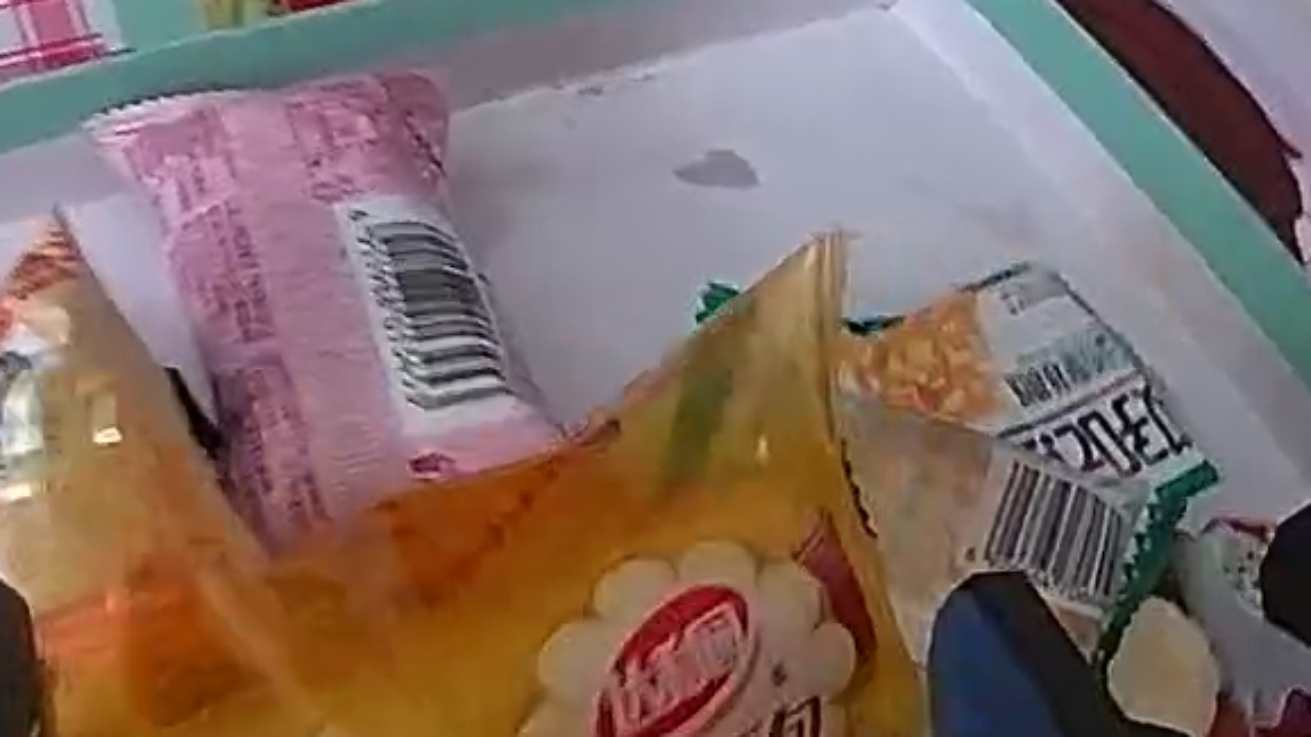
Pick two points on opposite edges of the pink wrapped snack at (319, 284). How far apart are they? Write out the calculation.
Real size ≈ 4.2 cm
Opposite edges: (194, 330), (458, 234)
Apparent size = √((458 - 194)² + (330 - 234)²) = 281 px
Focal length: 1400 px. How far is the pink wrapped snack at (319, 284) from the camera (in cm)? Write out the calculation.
Depth = focal length × real size / apparent size = 1400 × 4.2 / 281 = 20.9 cm
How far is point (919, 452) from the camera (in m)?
0.180
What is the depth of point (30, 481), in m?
0.146
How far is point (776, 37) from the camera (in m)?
0.311
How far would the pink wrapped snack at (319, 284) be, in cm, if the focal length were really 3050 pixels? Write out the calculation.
Depth = focal length × real size / apparent size = 3050 × 4.2 / 281 = 45.6 cm
